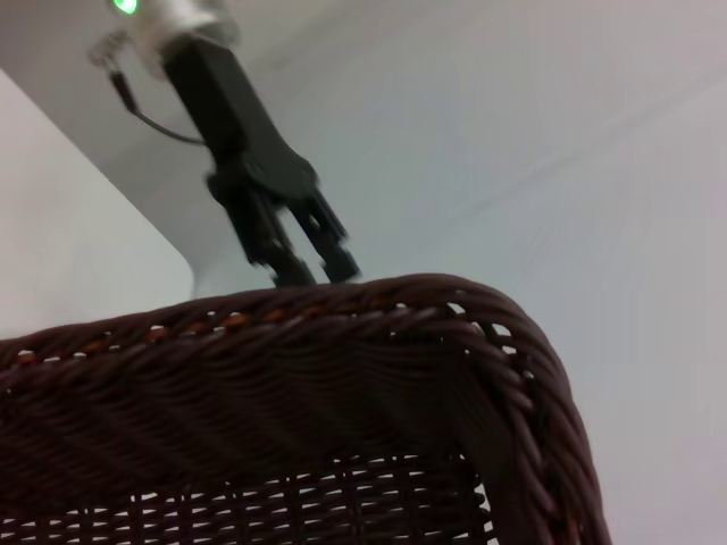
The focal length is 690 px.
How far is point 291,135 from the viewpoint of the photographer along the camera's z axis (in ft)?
3.354

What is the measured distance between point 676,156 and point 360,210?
339 millimetres

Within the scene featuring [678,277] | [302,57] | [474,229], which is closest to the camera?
[678,277]

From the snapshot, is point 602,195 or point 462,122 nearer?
point 602,195

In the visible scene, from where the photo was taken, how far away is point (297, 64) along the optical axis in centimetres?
120.6

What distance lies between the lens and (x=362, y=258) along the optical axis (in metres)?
0.729

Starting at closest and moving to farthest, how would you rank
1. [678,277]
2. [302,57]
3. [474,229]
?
[678,277]
[474,229]
[302,57]

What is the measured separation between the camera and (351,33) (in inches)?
45.93

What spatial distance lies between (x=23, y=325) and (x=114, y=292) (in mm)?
141

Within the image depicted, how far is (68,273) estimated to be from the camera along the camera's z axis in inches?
26.43

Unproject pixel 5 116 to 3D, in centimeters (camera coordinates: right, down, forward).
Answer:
(-36.8, -15.9, 69.8)

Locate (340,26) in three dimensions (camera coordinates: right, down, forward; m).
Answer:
(-0.054, -0.435, 1.216)

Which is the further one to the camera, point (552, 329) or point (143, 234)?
point (143, 234)

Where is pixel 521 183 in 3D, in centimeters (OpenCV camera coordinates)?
(14.8, -8.9, 67.7)

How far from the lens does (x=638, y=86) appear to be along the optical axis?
68.1 cm

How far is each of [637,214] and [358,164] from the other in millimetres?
388

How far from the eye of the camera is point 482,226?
2.179 ft

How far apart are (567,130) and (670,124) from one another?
0.334ft

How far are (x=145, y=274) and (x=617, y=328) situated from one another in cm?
52.4

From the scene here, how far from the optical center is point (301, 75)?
1160mm

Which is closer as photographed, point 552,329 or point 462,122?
point 552,329

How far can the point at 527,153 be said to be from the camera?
0.702 metres

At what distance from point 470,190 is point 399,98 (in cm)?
27.2
